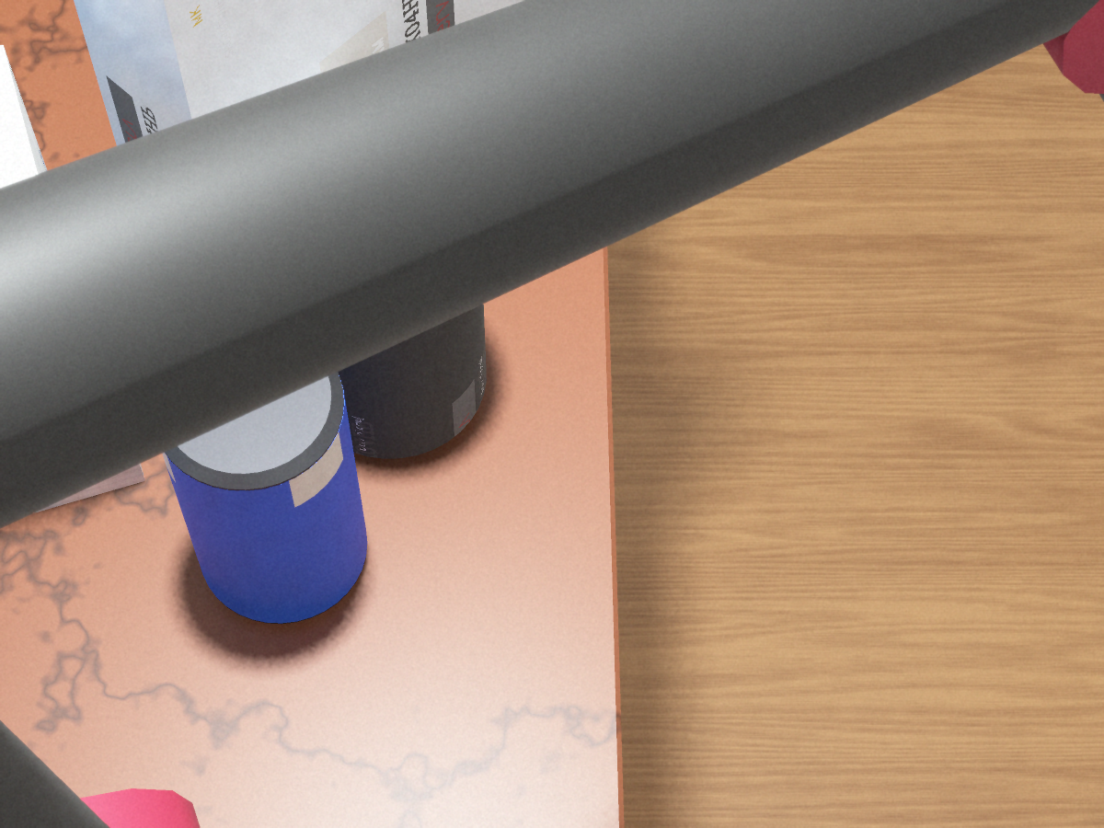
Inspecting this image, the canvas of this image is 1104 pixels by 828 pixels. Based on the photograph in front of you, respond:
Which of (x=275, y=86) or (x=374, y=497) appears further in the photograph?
(x=374, y=497)

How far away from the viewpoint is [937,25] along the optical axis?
0.491m

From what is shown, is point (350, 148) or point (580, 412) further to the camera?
point (580, 412)

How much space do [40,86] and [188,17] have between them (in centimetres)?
29.3

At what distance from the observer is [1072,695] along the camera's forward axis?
5.086 ft

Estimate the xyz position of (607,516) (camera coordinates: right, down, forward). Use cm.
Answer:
(2.2, 4.1, 81.5)

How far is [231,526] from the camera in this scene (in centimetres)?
71.4

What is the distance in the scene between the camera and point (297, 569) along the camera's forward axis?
748mm

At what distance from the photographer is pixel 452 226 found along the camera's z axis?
40.2 centimetres

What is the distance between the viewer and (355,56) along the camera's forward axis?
741 millimetres

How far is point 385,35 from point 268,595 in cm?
21.3

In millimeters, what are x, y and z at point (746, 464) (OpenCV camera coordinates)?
(157, 41, 1646)

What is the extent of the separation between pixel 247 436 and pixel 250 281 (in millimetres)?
324

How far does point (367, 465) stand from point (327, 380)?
0.126m

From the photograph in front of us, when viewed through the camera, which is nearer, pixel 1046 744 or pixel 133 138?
pixel 133 138

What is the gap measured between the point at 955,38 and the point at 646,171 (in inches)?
4.26

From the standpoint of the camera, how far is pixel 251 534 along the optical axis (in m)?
0.717

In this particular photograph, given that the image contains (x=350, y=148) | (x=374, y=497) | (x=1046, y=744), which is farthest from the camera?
(x=1046, y=744)

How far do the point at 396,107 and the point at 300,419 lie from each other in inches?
12.04

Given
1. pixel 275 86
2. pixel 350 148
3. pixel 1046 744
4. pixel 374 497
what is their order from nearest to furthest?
pixel 350 148 < pixel 275 86 < pixel 374 497 < pixel 1046 744

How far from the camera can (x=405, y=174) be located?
395 millimetres

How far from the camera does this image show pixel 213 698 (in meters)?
0.776

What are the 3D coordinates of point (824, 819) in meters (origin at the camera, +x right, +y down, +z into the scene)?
(0.201, 0.299, 1.501)
